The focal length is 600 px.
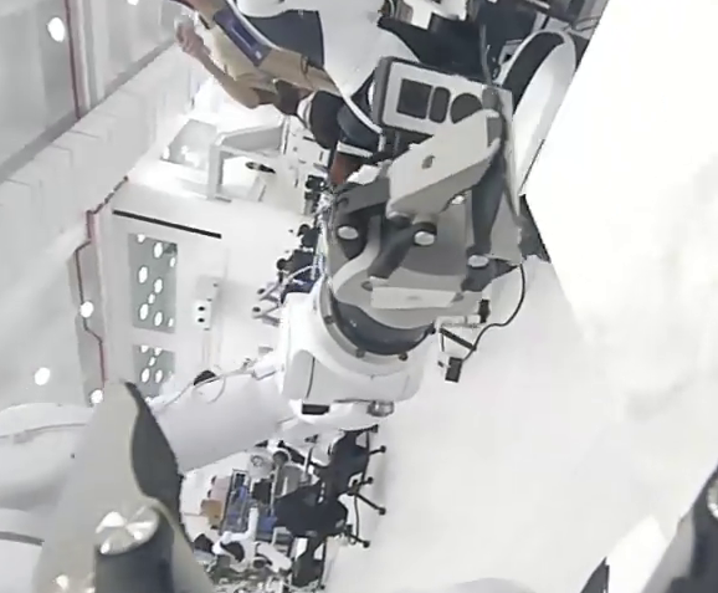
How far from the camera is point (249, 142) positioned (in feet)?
19.790

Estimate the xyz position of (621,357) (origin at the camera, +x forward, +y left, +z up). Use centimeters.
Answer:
(36.1, -18.5, -4.2)

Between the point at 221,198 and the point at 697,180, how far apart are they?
618.5cm

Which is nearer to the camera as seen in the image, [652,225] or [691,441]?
[691,441]

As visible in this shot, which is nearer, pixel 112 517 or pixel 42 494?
pixel 112 517

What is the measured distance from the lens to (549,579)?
5.477 feet

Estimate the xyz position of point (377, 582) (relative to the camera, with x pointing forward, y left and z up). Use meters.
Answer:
(3.892, -0.171, -2.090)

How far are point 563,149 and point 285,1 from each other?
4.096 feet

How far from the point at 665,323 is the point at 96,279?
6744 millimetres

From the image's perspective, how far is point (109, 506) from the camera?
9.4cm

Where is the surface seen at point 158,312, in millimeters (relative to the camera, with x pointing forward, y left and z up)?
(6429, 2070, -213)

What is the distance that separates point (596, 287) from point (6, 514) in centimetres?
53.9

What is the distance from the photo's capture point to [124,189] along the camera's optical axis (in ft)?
20.410

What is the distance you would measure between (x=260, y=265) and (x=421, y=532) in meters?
3.743

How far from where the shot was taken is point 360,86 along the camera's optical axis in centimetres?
175.2

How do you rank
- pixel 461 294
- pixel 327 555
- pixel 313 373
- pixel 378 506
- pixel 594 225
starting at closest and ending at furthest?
pixel 461 294
pixel 313 373
pixel 594 225
pixel 378 506
pixel 327 555

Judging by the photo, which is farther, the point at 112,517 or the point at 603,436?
the point at 603,436

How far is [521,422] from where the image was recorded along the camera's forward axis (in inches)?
84.70

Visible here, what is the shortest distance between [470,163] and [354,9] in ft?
5.400

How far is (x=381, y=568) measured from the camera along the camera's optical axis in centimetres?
383.4

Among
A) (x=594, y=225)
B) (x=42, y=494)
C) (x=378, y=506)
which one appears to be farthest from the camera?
(x=378, y=506)

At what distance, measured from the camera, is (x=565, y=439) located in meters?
1.771

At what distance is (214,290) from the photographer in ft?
20.701
